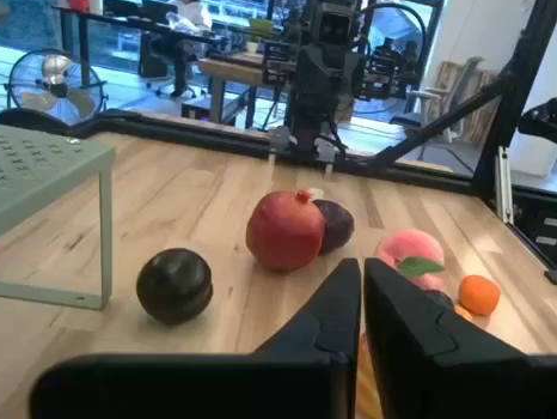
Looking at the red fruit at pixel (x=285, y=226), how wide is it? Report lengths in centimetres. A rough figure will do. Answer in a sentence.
The red fruit at pixel (x=285, y=226) has a width of 8 centimeters.

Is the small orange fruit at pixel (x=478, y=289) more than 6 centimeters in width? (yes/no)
No.

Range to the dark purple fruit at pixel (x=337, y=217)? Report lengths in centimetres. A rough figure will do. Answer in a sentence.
Looking through the camera, the dark purple fruit at pixel (x=337, y=217) is about 45 centimeters away.

